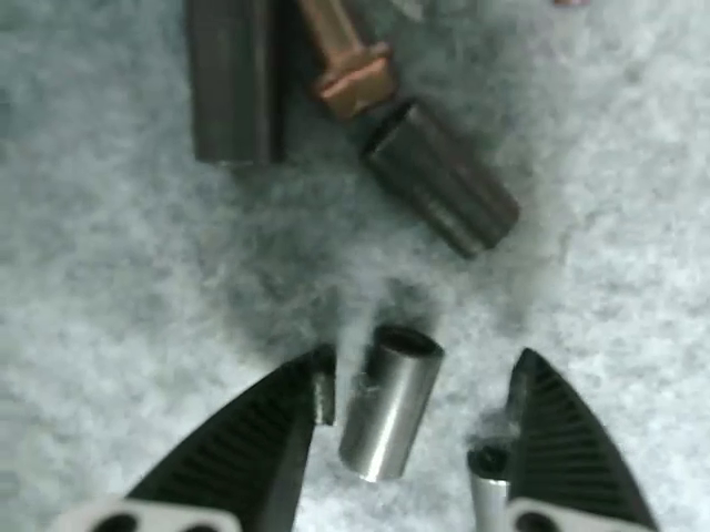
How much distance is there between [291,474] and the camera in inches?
3.83

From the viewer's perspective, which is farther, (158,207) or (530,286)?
(530,286)

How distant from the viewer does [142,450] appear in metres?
0.121

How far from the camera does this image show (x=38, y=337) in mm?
110

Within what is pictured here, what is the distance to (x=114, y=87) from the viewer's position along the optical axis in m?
0.100

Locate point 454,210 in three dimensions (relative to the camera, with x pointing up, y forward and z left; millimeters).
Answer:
(12, 106, -18)

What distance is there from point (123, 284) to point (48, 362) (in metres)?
0.025

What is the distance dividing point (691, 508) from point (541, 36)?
153mm

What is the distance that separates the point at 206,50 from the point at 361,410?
0.084 m

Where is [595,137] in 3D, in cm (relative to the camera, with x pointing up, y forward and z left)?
(3.1, 12.1, -5.5)

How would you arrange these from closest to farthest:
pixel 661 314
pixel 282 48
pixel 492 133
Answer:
pixel 282 48
pixel 492 133
pixel 661 314

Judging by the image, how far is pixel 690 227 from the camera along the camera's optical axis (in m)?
0.132

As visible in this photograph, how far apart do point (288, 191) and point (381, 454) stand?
6.6 cm

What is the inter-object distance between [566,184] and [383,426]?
2.90 inches

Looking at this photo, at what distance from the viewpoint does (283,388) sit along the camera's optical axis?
10.7cm

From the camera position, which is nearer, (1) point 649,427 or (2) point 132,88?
(2) point 132,88

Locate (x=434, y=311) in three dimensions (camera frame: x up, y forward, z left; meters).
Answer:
(-0.011, 0.126, -0.017)

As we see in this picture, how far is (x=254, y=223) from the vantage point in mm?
112

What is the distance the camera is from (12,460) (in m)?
0.116

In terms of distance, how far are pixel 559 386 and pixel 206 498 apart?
0.072 m

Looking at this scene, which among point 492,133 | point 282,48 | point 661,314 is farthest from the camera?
point 661,314

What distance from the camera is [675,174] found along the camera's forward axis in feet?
0.418

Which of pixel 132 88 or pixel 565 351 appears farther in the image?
pixel 565 351
